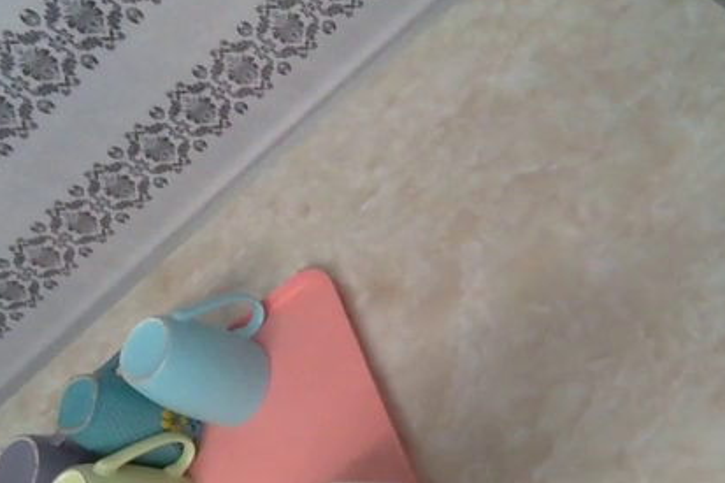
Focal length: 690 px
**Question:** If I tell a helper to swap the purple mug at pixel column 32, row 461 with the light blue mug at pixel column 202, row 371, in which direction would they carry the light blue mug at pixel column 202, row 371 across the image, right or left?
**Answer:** left

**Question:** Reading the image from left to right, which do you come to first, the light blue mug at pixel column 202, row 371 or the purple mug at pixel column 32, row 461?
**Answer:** the purple mug

